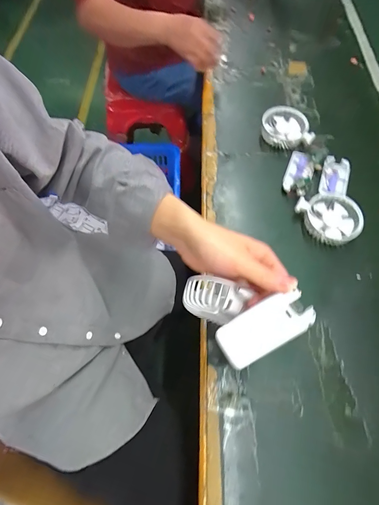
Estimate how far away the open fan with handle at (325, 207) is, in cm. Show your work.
Edges: (329, 155), (329, 245)
Real size ≈ 16.9 cm
Size in pixels = 245 - 155 = 90 px
Focal length ≈ 270 px
Distance from the camera = focal length × real size / size in pixels = 270 × 16.9 / 90 = 50.7 cm
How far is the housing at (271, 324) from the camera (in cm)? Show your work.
Edges: (225, 357), (312, 306)
Real size ≈ 10.1 cm
Size in pixels = √((312 - 225)² + (357 - 306)²) = 101 px
Distance from the camera = focal length × real size / size in pixels = 270 × 10.1 / 101 = 27.0 cm
